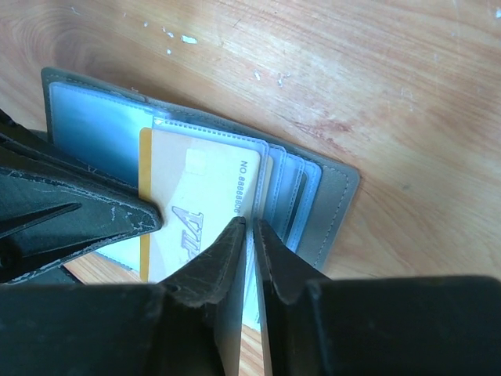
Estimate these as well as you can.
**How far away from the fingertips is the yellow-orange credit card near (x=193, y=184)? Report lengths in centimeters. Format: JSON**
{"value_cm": 2.8}

